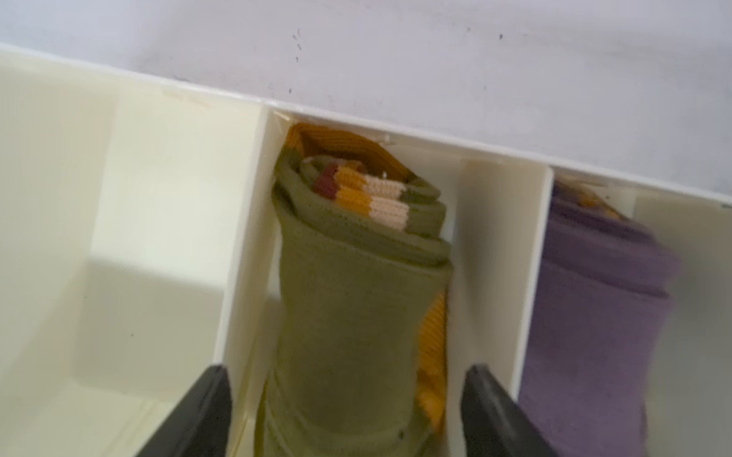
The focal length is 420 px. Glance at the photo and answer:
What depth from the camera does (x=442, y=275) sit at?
0.380 ft

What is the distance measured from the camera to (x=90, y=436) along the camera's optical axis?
6.22 inches

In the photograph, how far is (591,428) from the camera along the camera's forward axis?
0.129 meters

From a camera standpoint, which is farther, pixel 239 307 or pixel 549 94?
pixel 549 94

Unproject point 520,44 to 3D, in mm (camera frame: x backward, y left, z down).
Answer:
(-168, -64, -72)

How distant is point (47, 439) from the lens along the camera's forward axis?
0.495ft

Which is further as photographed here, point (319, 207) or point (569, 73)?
point (569, 73)

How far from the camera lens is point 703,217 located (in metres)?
0.146

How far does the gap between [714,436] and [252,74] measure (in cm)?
18.3

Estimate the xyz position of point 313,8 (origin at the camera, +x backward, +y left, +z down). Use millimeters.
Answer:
(-159, 22, -85)

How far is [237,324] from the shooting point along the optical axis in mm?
123

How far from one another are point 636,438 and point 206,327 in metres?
0.148

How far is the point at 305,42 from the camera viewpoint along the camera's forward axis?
161 millimetres

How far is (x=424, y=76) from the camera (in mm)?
167

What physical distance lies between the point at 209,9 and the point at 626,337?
176 mm

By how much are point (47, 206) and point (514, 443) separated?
14.6 cm

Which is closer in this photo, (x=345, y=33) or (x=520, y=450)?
(x=520, y=450)

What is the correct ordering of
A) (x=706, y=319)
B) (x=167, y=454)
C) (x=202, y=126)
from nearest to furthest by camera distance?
(x=167, y=454)
(x=706, y=319)
(x=202, y=126)

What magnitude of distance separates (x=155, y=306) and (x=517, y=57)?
0.575ft

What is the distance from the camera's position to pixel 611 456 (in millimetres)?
135

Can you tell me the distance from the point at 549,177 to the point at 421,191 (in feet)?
0.110

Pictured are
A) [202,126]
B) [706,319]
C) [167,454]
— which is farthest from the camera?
[202,126]

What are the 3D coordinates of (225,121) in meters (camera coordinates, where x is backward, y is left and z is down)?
(-0.162, 0.057, -0.041)
